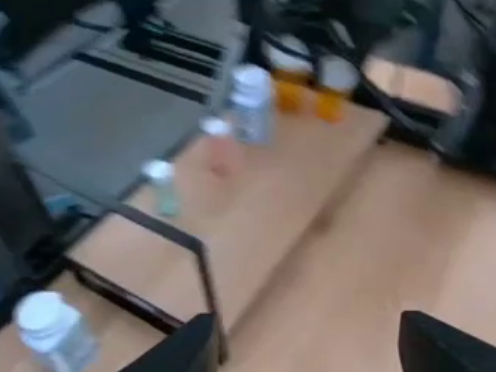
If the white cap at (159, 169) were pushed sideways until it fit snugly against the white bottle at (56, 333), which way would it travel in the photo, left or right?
Left.
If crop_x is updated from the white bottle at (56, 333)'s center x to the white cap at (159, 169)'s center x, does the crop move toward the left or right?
Right.
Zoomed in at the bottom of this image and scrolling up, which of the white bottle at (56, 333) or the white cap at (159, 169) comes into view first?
The white bottle.
